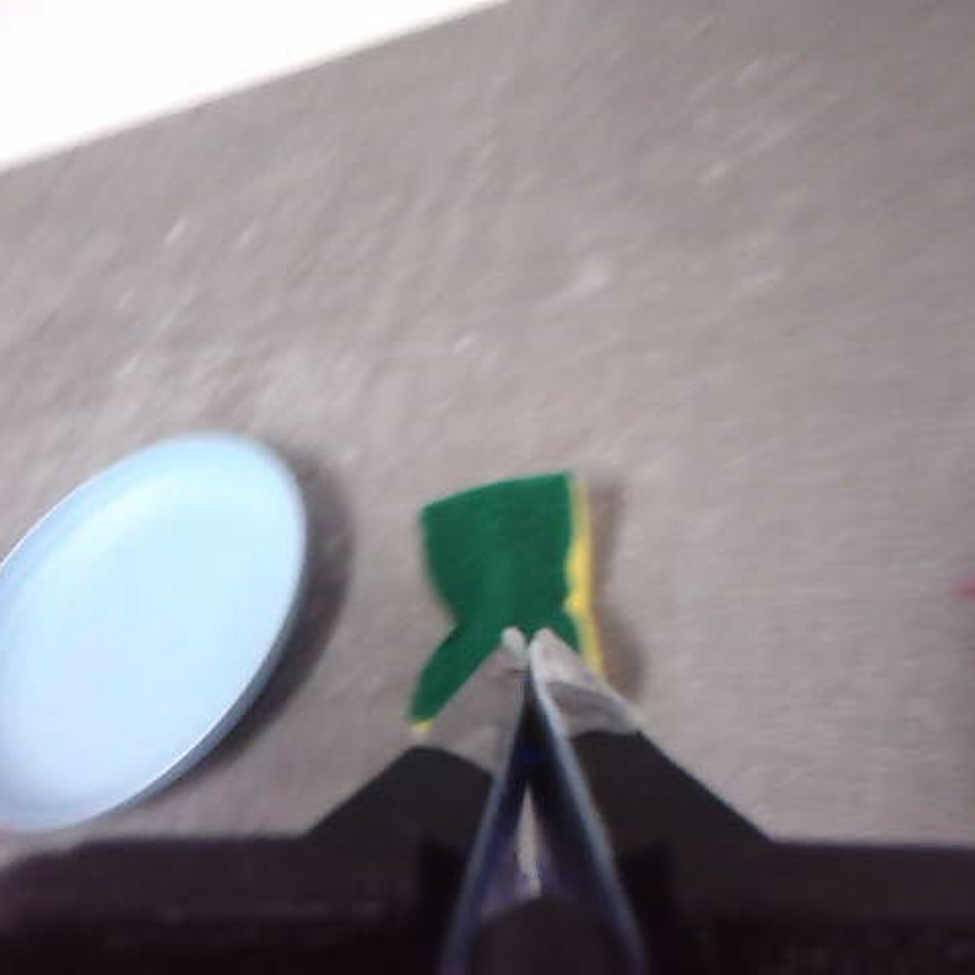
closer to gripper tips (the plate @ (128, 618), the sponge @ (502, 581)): The sponge.
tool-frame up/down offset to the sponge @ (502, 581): Down 8.5 cm.
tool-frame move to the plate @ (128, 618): Left 19.5 cm, down 15.1 cm, forward 28.0 cm.
